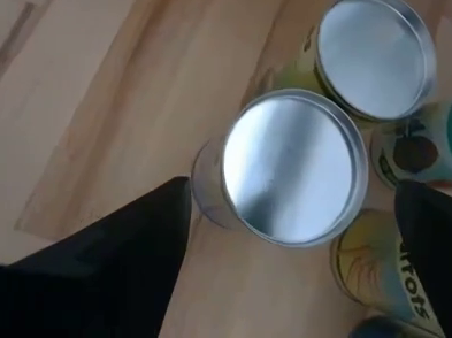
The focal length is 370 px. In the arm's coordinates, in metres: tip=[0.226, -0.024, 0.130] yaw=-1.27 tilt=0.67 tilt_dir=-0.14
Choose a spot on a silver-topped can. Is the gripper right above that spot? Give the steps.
Silver-topped can: at (291, 164)
Going straight down, the gripper lands at: (256, 208)
Offset right in the image ~ 0.015 m
Offset up in the image ~ 0.019 m
Image right, in the arm's axes = (cos(yaw), sin(yaw)) = (cos(-1.27), sin(-1.27)) = (0.296, -0.955)
Image up, in the arm's axes = (-sin(yaw), cos(yaw)) = (0.955, 0.296)
Move = offset right * image right + offset up * image up = 0.015 * (0.296, -0.955) + 0.019 * (0.955, 0.296) = (0.023, -0.009) m
New position = tip + move = (0.226, -0.024) + (0.023, -0.009) = (0.249, -0.033) m
Distance to move = sqrt(0.023**2 + (-0.009)**2) = 0.025 m
Lined up (within 0.02 m)? 0.025 >= 0.02, so no
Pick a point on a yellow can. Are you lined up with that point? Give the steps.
Yellow can: at (385, 268)
Going straight down, the gripper lands at: (256, 208)
Offset right in the image ~ 0.087 m
Offset up in the image ~ -0.029 m
Image right, in the arm's axes = (cos(yaw), sin(yaw)) = (cos(-1.27), sin(-1.27)) = (0.296, -0.955)
Image up, in the arm's axes = (-sin(yaw), cos(yaw)) = (0.955, 0.296)
Move = offset right * image right + offset up * image up = 0.087 * (0.296, -0.955) + (-0.029) * (0.955, 0.296) = (-0.002, -0.092) m
New position = tip + move = (0.226, -0.024) + (-0.002, -0.092) = (0.224, -0.116) m
Distance to move = sqrt((-0.002)**2 + (-0.092)**2) = 0.092 m
Lined up (within 0.02 m)? 0.092 >= 0.02, so no
